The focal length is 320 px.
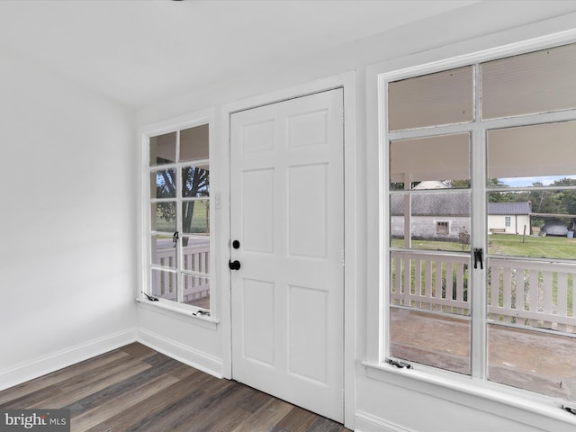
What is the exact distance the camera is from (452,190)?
168 centimetres

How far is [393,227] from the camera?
6.09ft

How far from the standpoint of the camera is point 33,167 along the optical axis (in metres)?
2.48

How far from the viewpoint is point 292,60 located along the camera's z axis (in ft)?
6.95

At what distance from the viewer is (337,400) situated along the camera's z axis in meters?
1.96

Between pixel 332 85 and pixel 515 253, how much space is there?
1.36 meters

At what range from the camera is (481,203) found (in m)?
1.60

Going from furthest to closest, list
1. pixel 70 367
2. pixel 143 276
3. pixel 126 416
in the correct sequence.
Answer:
pixel 143 276
pixel 70 367
pixel 126 416

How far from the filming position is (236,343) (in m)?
2.42

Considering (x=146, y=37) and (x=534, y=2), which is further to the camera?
(x=146, y=37)

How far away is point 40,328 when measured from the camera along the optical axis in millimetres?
2535

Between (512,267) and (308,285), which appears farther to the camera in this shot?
(308,285)

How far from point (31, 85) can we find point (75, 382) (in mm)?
2319

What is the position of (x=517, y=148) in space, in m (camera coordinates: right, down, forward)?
(1.12, -0.33, 1.54)

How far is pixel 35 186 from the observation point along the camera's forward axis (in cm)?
249

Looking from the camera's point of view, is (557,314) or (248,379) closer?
(557,314)

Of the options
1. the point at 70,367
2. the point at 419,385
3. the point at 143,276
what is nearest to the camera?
the point at 419,385

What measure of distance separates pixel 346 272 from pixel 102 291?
2.34 metres

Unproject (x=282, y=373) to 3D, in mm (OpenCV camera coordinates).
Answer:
(-40, 1085, 2186)

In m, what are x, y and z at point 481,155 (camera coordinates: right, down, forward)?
(0.98, -0.31, 1.59)

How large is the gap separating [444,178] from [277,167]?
1040 mm

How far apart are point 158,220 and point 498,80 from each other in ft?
9.44

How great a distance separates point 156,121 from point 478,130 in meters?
2.64
